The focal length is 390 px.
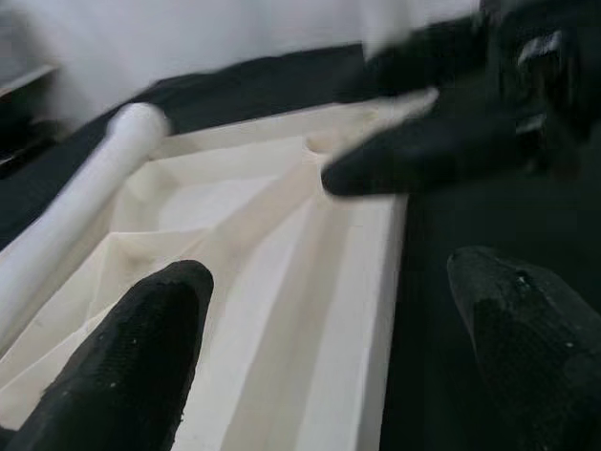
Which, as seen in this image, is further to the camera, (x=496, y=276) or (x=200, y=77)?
(x=200, y=77)

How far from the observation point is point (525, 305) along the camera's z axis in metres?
0.07

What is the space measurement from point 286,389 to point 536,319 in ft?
0.47

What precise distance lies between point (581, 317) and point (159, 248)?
27.5 cm

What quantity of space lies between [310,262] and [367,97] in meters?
0.10

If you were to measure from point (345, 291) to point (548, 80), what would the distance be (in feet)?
0.47

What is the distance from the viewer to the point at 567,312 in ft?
0.21

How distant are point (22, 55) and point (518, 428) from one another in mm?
1128

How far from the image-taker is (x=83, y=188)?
14.64 inches

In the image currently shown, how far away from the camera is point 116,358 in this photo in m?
0.06

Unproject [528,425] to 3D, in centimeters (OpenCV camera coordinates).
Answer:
(3.8, 3.3, 6.5)

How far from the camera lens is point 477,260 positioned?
8.9cm

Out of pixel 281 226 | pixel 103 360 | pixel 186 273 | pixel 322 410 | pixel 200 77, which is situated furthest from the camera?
pixel 200 77

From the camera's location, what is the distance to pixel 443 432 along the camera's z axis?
16.1cm

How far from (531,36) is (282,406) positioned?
174mm

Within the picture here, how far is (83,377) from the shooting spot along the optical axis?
59mm

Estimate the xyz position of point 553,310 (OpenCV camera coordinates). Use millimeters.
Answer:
(43, 14, 65)

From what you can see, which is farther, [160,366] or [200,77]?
[200,77]

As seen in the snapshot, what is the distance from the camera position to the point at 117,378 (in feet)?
0.20

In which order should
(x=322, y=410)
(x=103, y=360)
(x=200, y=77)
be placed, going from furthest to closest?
(x=200, y=77)
(x=322, y=410)
(x=103, y=360)

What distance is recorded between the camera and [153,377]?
6.7 centimetres

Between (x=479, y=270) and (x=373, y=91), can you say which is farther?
(x=373, y=91)

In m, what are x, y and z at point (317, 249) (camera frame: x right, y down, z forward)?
(0.011, 0.016, 0.253)
